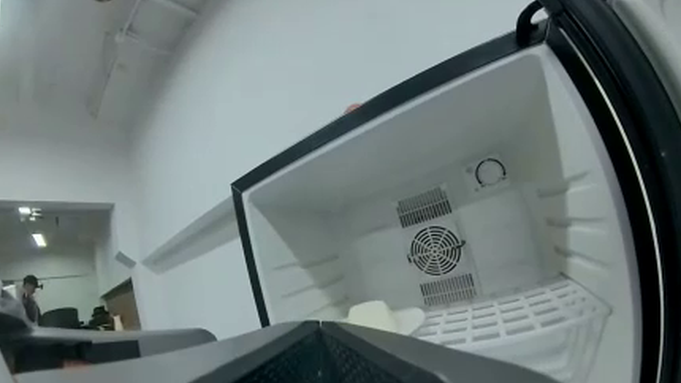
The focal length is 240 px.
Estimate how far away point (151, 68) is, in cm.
174.1
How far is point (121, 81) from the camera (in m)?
1.719
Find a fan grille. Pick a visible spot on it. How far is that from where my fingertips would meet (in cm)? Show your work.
Where the fingertips would meet: pixel (308, 318), depth ≈ 10.7 cm
Fan grille: pixel (434, 252), depth ≈ 36.6 cm
Ahead = object depth − fingertip depth = 36.6 − 10.7 = 25.9 cm
Right of the fingertips ≈ 18.9 cm
Down from the fingertips ≈ 2.2 cm
Straight-line distance = √(ahead² + right² + down²) = √(25.9² + 18.9² + 2.2²) = 32.1 cm
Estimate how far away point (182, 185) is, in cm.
134.1
